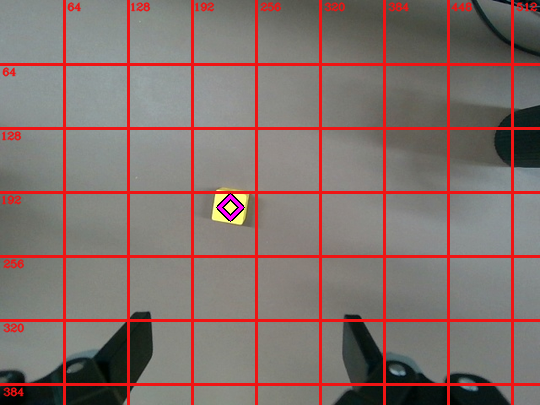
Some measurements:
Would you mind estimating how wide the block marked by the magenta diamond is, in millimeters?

around 57 millimetres

